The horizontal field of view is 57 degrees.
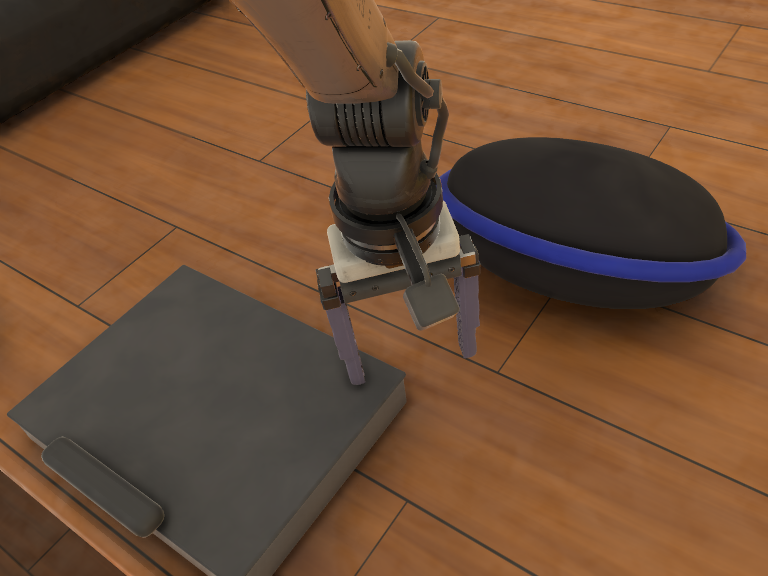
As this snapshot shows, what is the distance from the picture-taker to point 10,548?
1.362 m

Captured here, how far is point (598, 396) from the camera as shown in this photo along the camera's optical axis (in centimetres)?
57.8

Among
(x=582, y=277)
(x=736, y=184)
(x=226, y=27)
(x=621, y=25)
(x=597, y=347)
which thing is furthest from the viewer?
(x=226, y=27)

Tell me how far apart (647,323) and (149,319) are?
1.468 feet

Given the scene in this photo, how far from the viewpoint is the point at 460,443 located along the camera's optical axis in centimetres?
56.1

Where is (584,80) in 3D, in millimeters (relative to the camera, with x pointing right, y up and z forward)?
(262, 271, 920)

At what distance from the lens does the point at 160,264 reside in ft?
2.469

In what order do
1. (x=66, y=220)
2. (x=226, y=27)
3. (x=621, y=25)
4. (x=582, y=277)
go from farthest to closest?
(x=226, y=27), (x=621, y=25), (x=66, y=220), (x=582, y=277)

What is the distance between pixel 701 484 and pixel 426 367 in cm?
23.3

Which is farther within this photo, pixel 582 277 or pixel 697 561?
pixel 582 277

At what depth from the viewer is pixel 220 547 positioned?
1.569 ft

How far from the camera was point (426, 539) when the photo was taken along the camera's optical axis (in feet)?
1.669

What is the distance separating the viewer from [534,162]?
2.004 ft

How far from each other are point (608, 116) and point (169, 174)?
54.3 cm

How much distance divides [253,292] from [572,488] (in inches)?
14.10

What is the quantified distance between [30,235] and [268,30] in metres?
0.669

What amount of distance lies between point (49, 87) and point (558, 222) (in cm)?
79.8

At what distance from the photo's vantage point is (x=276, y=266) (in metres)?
0.731

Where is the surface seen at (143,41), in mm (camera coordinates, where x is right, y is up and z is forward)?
(-391, 401, 1145)

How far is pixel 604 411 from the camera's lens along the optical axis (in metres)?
0.568

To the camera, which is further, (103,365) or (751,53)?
(751,53)

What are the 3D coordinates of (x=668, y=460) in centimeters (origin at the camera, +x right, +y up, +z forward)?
(21.5, -13.0, 53.2)

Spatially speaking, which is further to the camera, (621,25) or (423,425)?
(621,25)
